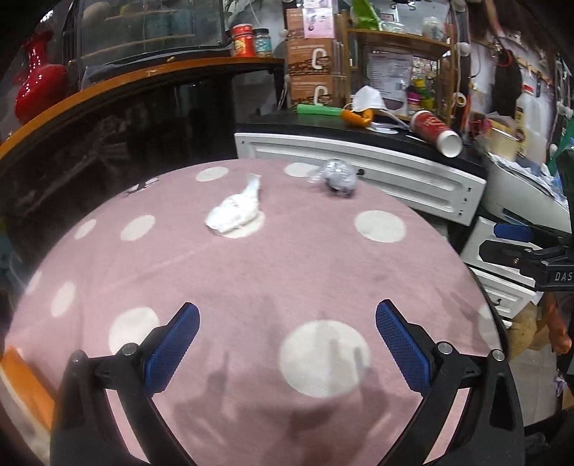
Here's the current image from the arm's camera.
I need to know: is the crumpled silvery foil ball over 100 millimetres from the camera?
Yes.
Is there a crumpled white tissue in this image?
Yes.
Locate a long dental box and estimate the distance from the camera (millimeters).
No long dental box in view.
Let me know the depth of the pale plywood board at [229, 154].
Pale plywood board not visible.
